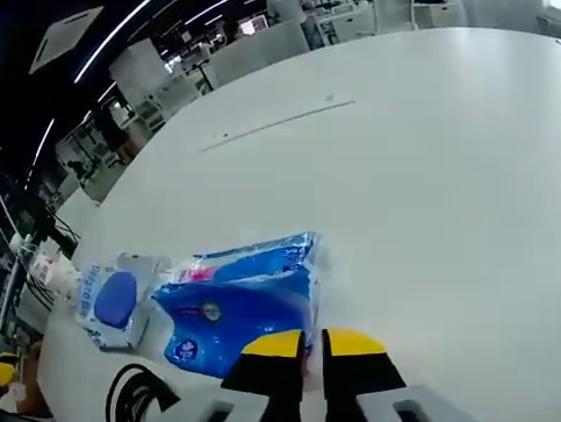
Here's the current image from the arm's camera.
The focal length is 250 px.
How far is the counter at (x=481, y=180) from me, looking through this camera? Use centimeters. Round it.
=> 18 centimeters.
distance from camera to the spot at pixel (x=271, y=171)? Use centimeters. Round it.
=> 33 centimeters.
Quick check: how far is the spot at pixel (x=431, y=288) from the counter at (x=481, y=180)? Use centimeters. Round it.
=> 13 centimeters.
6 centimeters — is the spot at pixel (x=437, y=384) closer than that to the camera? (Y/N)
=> N.
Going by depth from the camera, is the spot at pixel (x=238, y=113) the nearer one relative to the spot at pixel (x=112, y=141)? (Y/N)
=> Y.
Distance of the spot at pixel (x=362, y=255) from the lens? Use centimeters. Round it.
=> 19 centimeters.
